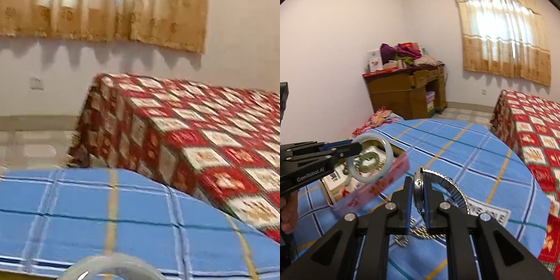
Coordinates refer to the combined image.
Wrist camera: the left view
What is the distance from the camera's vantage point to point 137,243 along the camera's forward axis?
1.124ft

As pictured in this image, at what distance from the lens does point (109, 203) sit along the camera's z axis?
1.327 feet

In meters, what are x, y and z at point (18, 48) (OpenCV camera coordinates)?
(-0.763, -0.649, 2.051)

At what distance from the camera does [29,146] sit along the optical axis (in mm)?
2038

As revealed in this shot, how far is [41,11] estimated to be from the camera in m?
1.955

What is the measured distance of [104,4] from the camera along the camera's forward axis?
6.778ft

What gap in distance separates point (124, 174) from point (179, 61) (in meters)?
2.112

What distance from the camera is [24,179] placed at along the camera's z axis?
16.66 inches

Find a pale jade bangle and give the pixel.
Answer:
(112, 263)

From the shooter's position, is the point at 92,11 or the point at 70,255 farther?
the point at 92,11

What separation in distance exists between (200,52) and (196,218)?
86.99 inches

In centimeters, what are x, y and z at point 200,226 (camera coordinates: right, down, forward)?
(7.7, 10.1, 39.1)

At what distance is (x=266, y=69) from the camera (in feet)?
8.788

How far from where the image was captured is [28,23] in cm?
195.4

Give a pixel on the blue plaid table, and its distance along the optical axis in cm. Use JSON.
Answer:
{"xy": [44, 226], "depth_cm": 33.9}

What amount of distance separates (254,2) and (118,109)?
1976mm

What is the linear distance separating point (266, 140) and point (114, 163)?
528mm

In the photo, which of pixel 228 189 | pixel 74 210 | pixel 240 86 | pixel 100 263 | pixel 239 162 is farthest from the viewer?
pixel 240 86

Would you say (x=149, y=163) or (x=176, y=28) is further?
(x=176, y=28)
